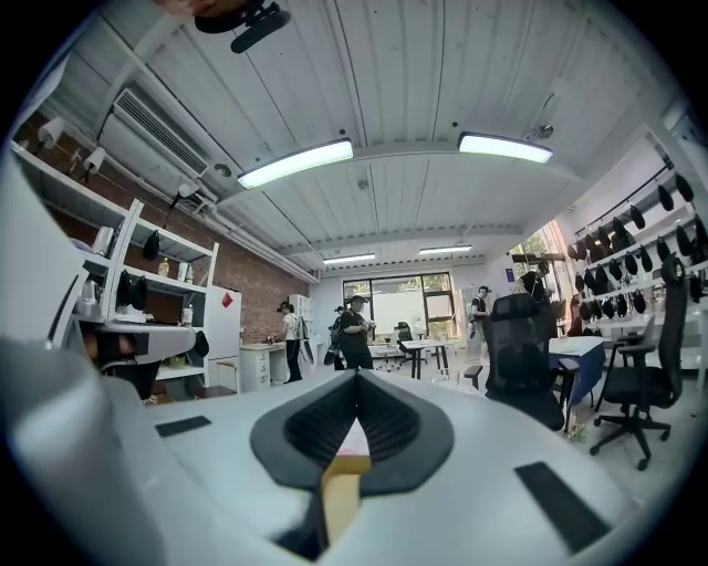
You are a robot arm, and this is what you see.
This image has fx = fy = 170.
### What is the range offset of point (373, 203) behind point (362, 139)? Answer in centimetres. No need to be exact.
111

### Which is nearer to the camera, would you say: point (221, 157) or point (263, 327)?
point (221, 157)

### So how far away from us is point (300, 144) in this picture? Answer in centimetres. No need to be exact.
145

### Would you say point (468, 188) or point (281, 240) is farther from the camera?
point (281, 240)

